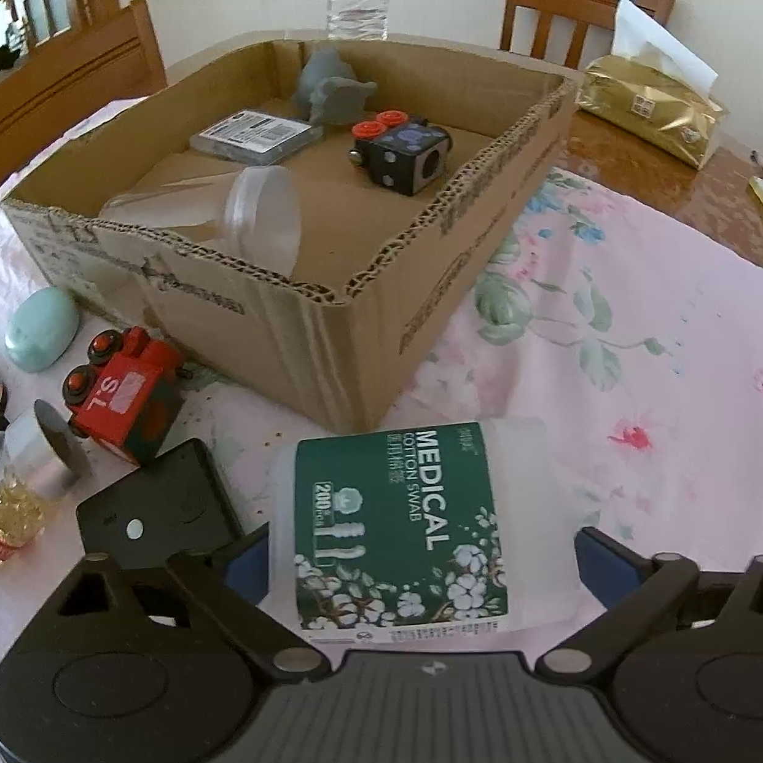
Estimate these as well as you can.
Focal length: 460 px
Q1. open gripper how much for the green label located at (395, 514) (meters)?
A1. 0.051 m.

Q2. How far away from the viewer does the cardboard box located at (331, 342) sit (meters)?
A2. 0.116 m.

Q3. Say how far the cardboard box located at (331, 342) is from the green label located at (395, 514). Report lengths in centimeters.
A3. 4.7 cm.

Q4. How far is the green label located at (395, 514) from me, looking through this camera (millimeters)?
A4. 112 mm.

